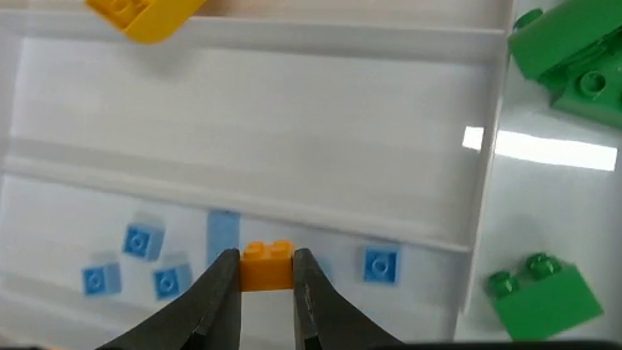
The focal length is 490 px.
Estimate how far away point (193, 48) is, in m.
0.248
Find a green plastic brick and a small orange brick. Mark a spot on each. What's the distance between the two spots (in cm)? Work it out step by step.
Green plastic brick: at (539, 301), depth ≈ 17.1 cm
Small orange brick: at (267, 264), depth ≈ 14.2 cm
Offset in the image plane ≈ 9.6 cm
Depth offset = 17.1 − 14.2 = 2.9 cm
Distance = √(offset in the image plane² + depth offset²) = √(9.6² + 2.9²) = 10.0 cm
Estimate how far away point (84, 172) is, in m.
0.267
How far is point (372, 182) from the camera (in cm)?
21.9
